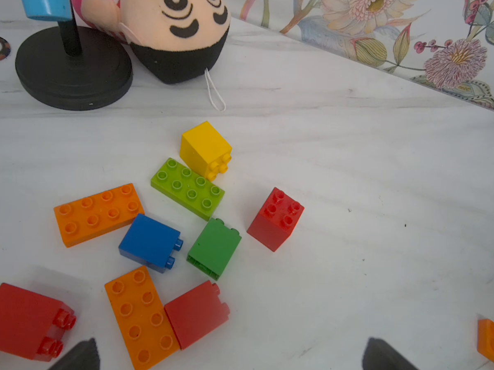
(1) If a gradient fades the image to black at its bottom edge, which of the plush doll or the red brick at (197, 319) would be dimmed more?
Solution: the red brick
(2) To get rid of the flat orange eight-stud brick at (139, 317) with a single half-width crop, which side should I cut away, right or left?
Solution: left
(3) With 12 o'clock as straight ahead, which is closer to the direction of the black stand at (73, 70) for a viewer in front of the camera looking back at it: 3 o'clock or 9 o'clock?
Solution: 3 o'clock
